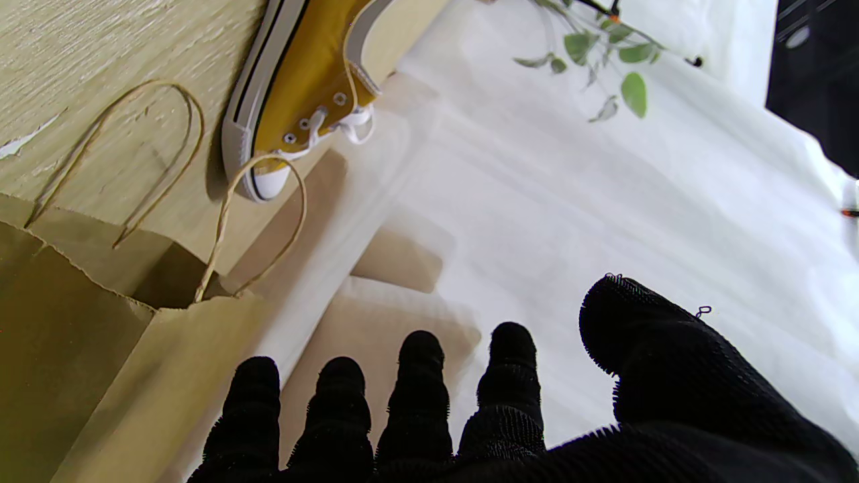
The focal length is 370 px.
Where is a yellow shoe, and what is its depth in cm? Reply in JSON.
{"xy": [305, 92], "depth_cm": 28.1}
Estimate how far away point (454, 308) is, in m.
0.583
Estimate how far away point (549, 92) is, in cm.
78.9
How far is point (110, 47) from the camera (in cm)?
17.3
